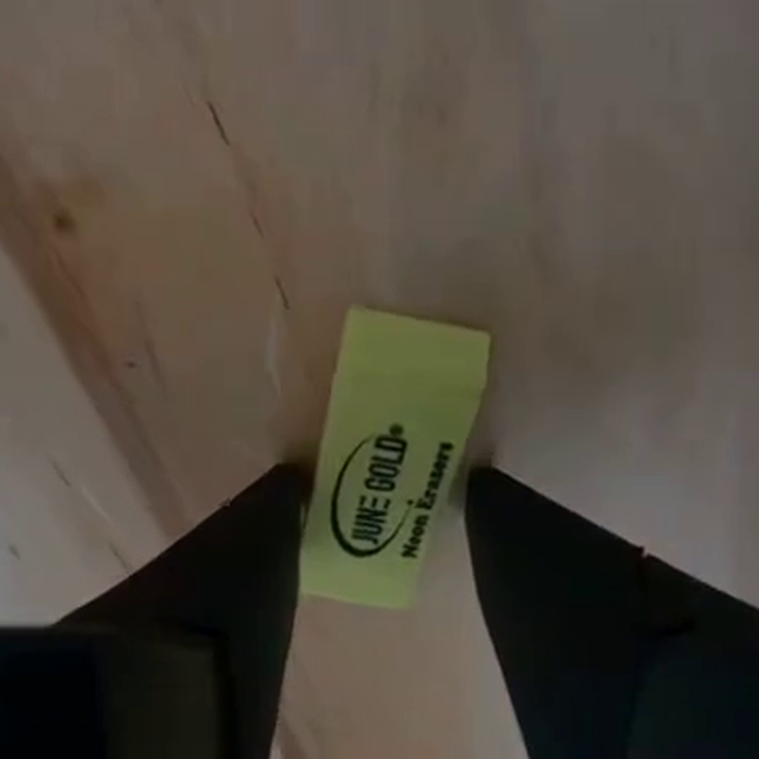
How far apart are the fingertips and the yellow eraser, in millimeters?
12 mm.
